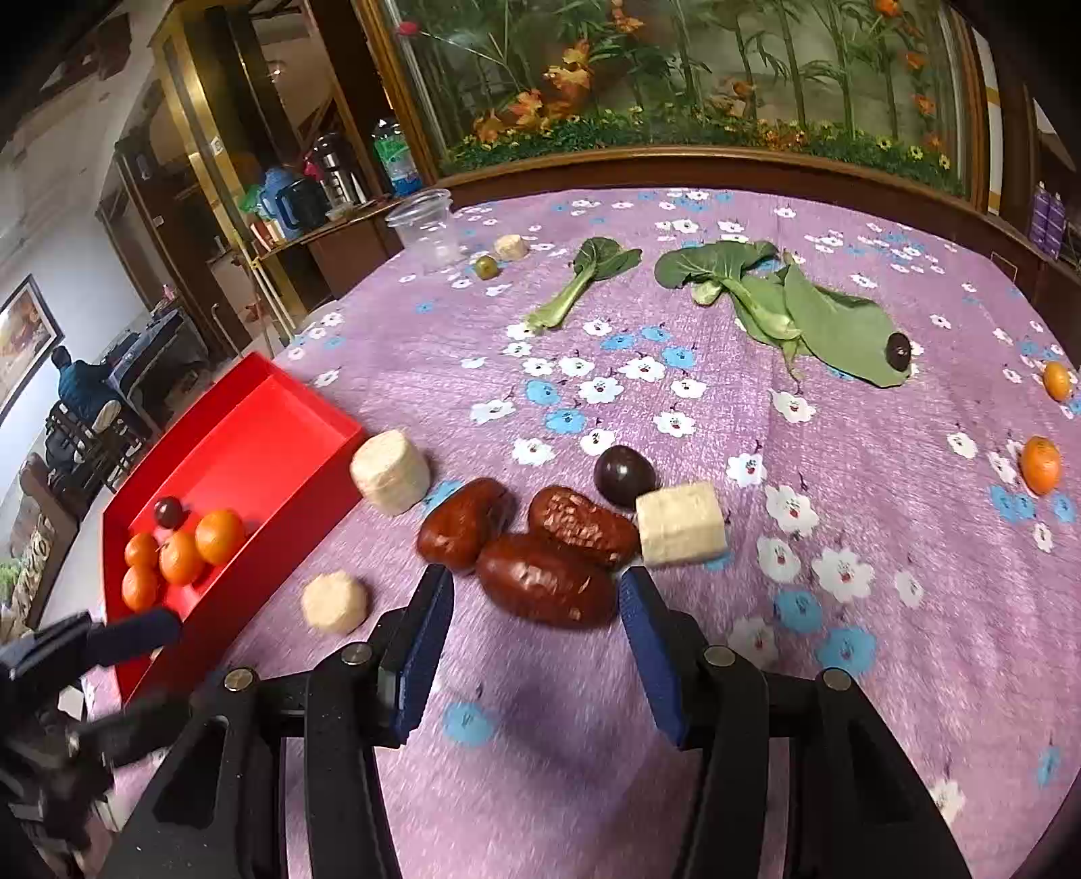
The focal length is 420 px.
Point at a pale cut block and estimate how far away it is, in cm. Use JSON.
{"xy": [681, 520], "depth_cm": 13.7}
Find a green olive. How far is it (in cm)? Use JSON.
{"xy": [486, 266], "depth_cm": 36.1}
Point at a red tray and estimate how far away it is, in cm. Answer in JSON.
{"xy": [261, 447], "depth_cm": 27.3}
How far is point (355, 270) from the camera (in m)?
1.403
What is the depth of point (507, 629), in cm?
15.1
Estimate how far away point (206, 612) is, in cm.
15.5
